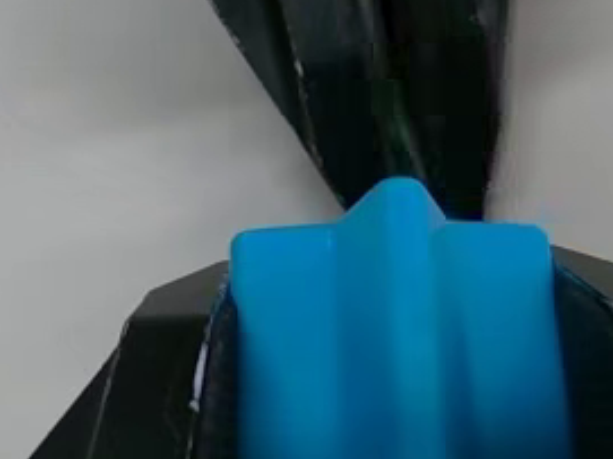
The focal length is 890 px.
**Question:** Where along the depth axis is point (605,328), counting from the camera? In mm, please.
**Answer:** 72mm

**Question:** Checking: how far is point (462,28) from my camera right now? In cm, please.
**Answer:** 9.8cm

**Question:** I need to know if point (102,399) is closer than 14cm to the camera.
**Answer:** yes

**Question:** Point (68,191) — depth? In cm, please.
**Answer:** 11.6cm

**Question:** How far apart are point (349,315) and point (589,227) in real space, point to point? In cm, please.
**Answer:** 4.2cm

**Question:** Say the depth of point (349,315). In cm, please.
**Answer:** 8.0cm

